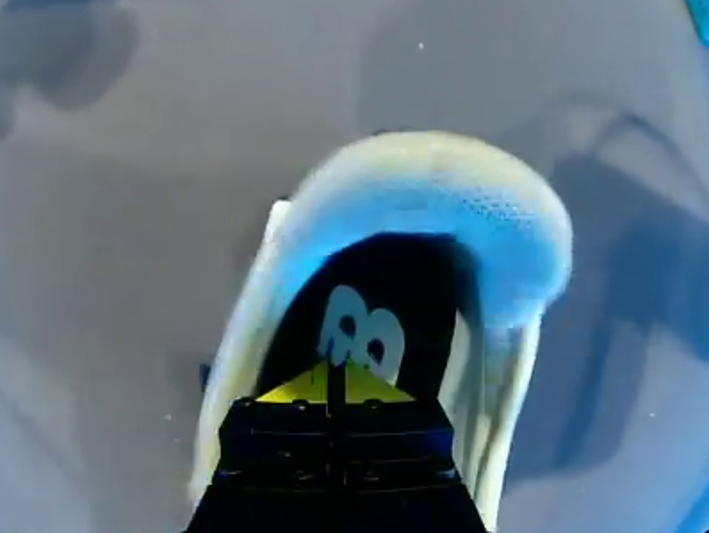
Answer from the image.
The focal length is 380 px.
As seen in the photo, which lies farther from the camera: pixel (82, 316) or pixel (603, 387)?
pixel (603, 387)
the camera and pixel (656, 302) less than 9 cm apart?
no
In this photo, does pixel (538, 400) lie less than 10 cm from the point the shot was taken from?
no
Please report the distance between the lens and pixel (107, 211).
15.3 cm
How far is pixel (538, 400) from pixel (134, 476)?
21.7 cm
